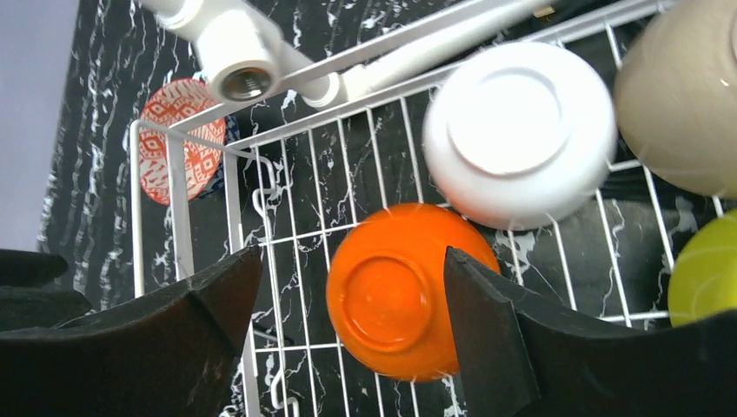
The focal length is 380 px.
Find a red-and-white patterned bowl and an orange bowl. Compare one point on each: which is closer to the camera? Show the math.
Red-and-white patterned bowl: at (180, 99), depth ≈ 36.6 cm
Orange bowl: at (388, 307), depth ≈ 20.6 cm
Depths: 20.6 < 36.6
Closer to the camera: orange bowl
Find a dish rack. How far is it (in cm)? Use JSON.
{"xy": [594, 23], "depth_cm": 22.1}
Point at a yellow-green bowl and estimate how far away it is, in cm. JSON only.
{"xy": [702, 287], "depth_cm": 17.3}
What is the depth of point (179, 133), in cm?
27.0
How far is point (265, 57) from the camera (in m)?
0.19
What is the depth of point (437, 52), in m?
0.28
